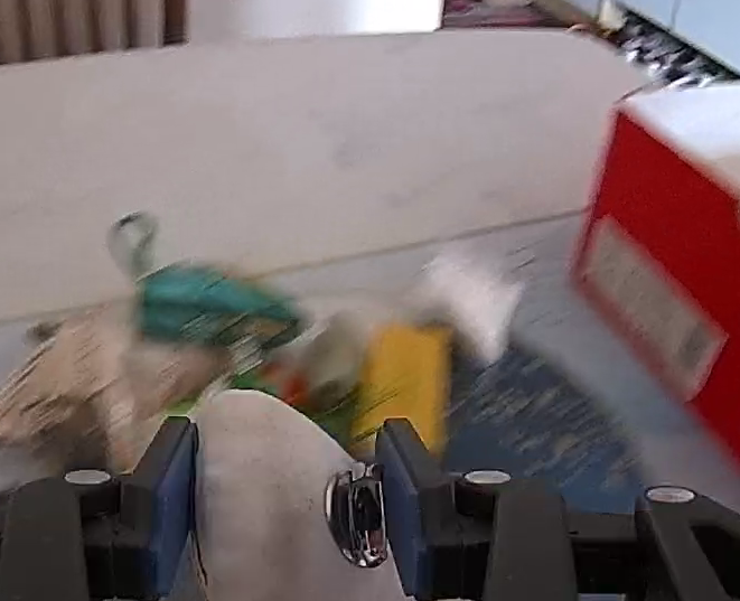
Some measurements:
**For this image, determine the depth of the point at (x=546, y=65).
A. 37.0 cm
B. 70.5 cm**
B. 70.5 cm

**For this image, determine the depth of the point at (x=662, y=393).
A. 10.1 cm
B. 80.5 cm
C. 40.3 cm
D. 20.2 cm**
C. 40.3 cm

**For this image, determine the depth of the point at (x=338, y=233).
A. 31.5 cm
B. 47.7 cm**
B. 47.7 cm

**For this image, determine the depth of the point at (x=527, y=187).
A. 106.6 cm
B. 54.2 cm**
B. 54.2 cm

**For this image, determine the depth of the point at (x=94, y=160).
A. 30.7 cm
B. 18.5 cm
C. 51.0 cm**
C. 51.0 cm

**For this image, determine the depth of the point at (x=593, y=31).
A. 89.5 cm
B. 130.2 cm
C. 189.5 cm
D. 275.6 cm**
D. 275.6 cm

